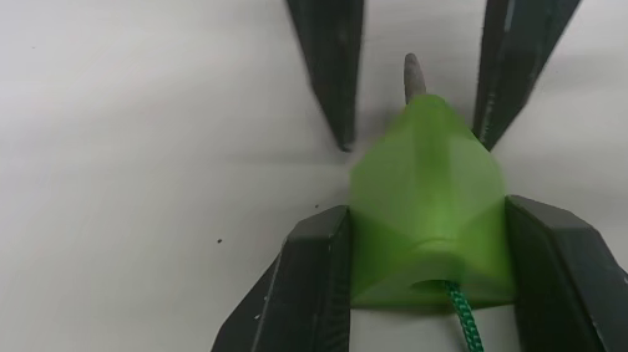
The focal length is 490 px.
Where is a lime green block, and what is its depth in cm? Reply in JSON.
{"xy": [428, 185], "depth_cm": 8.0}
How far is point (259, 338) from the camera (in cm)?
6.2
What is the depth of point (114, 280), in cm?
9.7
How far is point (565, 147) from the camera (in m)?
0.111
